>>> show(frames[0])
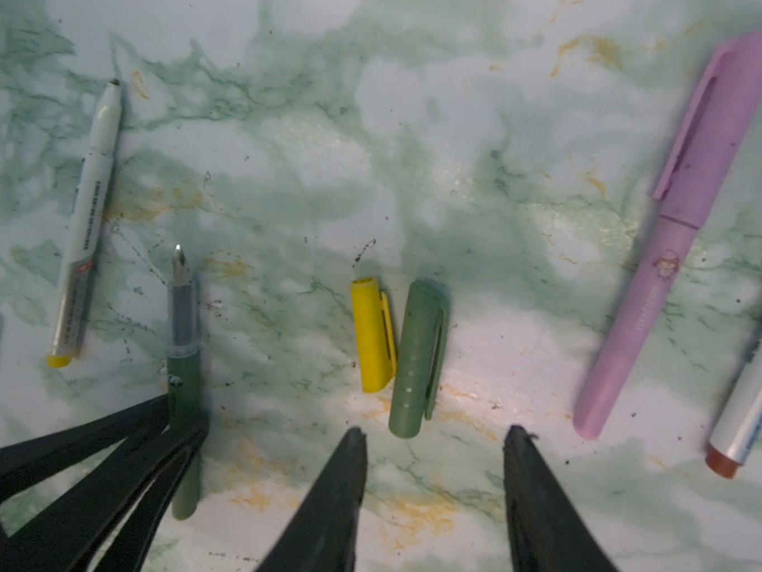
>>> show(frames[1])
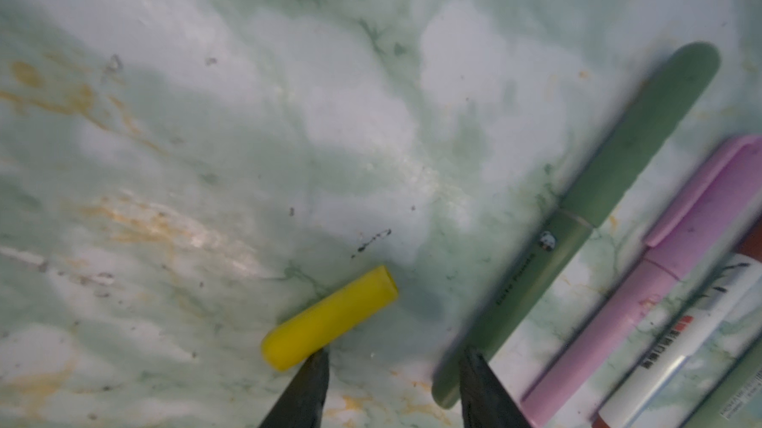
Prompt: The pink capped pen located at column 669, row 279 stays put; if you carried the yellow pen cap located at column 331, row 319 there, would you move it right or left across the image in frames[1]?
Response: right

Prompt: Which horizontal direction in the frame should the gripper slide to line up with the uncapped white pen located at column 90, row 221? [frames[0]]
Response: left

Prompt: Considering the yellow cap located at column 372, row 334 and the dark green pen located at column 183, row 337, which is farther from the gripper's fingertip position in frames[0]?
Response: dark green pen

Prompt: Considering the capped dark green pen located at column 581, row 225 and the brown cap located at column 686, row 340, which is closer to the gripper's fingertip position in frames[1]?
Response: capped dark green pen

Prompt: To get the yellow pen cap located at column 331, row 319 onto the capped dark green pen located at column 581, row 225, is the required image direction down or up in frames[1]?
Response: up

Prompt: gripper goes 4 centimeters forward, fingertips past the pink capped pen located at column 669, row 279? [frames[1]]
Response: Yep.

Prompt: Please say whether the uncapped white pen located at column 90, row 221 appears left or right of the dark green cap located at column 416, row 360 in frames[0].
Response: left

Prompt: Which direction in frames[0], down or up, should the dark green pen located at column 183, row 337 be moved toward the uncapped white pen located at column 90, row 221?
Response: up

